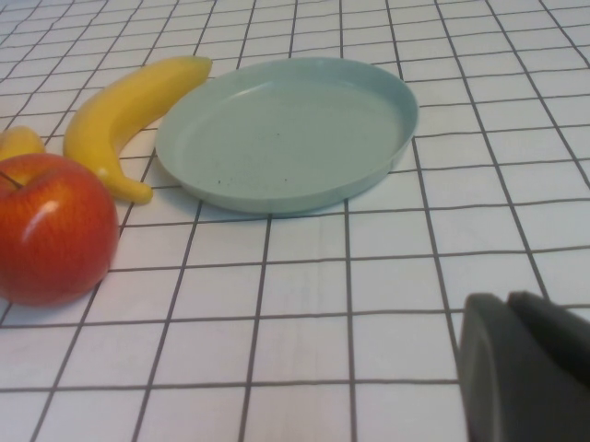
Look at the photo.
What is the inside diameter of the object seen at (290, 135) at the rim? Around 18 cm.
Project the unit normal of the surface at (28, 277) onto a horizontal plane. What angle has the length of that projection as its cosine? Around 5°.
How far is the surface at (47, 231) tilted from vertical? Around 29°.
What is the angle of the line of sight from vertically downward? Around 49°.
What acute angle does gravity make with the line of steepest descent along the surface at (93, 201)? Around 22°.
